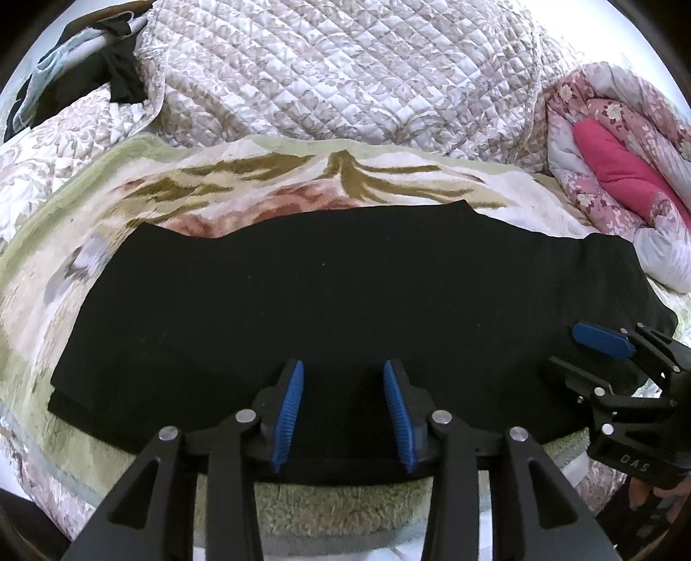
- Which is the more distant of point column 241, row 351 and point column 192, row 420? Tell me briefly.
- Point column 241, row 351 is further away.
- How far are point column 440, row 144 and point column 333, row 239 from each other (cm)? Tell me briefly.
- It's about 41.0 cm.
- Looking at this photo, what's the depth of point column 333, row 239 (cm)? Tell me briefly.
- The depth is 19.0 cm.
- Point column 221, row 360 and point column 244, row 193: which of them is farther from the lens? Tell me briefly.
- Point column 244, row 193, I'd say.
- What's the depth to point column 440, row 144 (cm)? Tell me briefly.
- 43.5 cm from the camera.
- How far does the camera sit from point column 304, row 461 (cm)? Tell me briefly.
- Point column 304, row 461 sits about 9.6 cm away.
